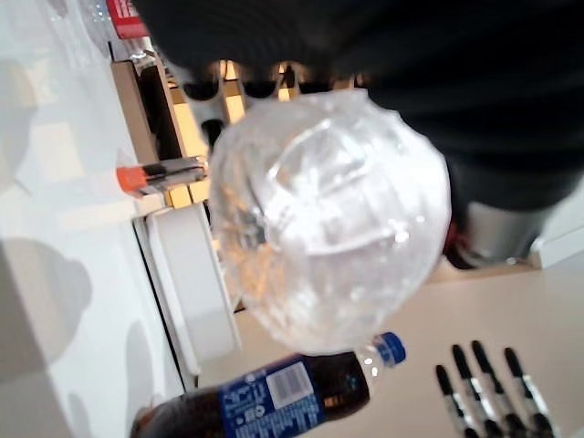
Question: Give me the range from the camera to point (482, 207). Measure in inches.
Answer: 3.2 in

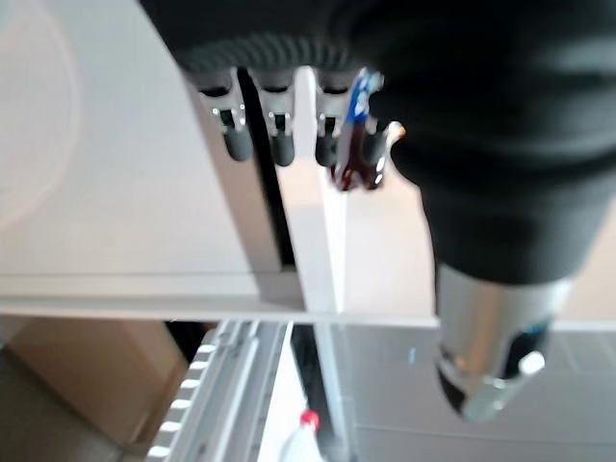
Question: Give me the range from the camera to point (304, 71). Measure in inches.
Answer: 7.5 in

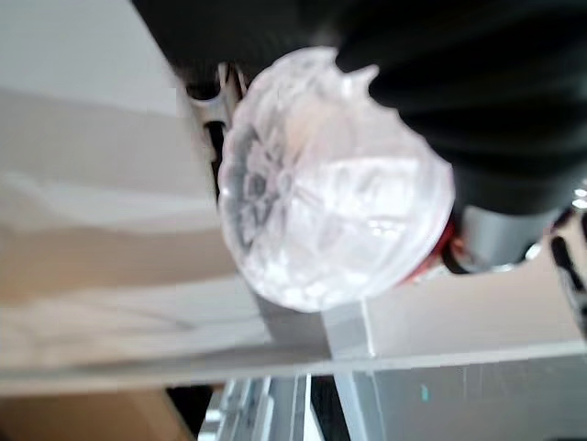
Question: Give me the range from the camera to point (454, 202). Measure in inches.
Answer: 3.1 in

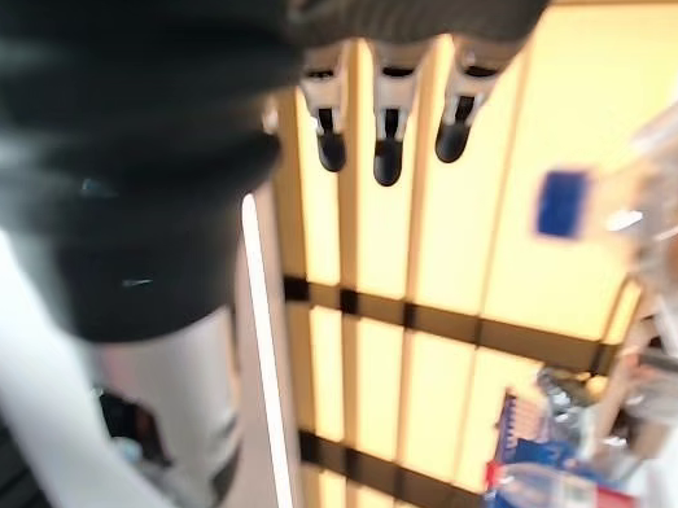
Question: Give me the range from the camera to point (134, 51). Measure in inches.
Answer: 1.9 in

